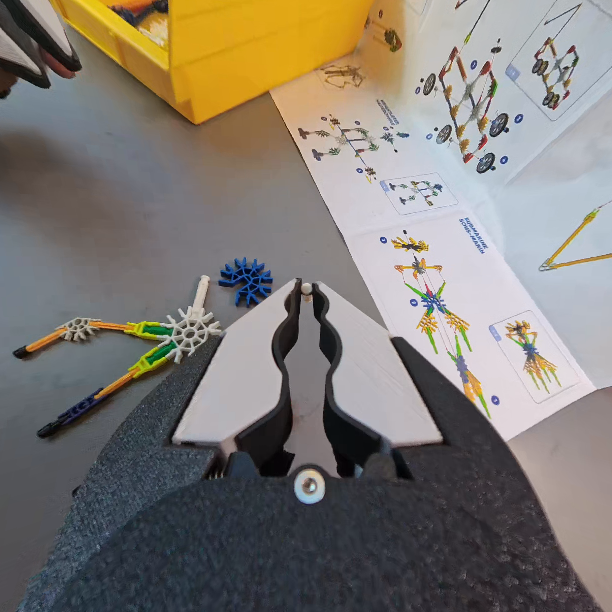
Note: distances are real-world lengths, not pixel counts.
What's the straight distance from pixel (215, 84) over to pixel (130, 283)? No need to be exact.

Approx. 19 centimetres.

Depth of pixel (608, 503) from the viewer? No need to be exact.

Approx. 18 centimetres.

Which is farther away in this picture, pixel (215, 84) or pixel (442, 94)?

Pixel (442, 94).

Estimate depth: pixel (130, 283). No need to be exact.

Approx. 18 centimetres.

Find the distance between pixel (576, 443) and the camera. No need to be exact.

Approx. 19 centimetres.

